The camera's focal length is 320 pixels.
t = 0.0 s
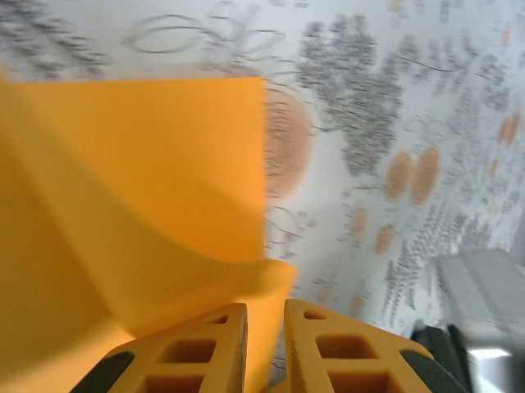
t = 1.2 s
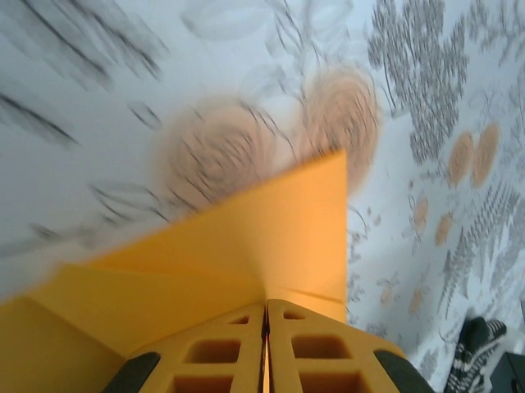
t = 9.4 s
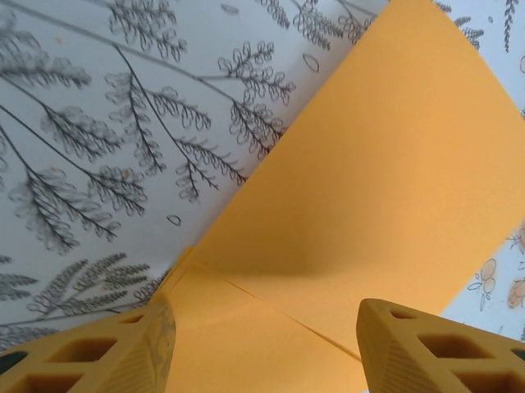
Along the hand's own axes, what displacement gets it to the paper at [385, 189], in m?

0.040 right, then 0.027 up, then 0.030 forward

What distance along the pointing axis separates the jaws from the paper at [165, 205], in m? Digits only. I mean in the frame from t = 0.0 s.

0.011

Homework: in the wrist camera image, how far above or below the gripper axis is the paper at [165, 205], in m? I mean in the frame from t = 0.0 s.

0.030 up

